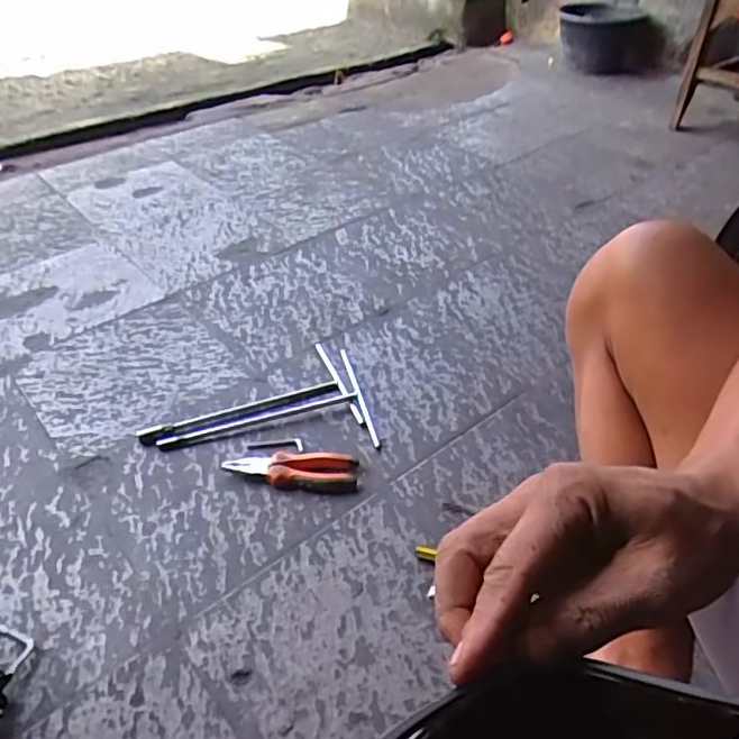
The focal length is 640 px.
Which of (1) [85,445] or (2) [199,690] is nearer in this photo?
(2) [199,690]

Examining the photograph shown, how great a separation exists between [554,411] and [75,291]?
86.4 centimetres

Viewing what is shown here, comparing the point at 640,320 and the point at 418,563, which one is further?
the point at 418,563

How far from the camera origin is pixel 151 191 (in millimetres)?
1458

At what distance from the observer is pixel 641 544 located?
9.79 inches

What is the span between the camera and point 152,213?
4.526 ft

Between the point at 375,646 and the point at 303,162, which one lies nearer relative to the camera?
the point at 375,646

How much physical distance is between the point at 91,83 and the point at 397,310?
1.77 m

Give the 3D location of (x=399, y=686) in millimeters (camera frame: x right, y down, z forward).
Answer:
(30, 318, 642)

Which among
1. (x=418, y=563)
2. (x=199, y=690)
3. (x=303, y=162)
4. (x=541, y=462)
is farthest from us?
(x=303, y=162)

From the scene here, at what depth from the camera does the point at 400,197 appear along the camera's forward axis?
1414mm

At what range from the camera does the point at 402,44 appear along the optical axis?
2.38m

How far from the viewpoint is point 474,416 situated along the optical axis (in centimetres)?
91.4

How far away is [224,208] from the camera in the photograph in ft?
4.56

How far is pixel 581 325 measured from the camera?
1.677ft

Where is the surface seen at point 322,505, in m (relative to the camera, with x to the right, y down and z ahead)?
(-0.058, 0.171, 0.803)

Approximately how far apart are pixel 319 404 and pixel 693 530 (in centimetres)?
70.0

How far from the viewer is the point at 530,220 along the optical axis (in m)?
1.35

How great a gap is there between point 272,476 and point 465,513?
0.25 metres

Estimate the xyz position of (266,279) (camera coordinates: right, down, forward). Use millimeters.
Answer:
(-190, -167, 1182)

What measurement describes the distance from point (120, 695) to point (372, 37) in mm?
2509

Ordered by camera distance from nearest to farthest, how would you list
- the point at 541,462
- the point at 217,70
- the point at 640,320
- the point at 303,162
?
the point at 640,320 < the point at 541,462 < the point at 303,162 < the point at 217,70

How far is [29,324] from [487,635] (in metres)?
1.08
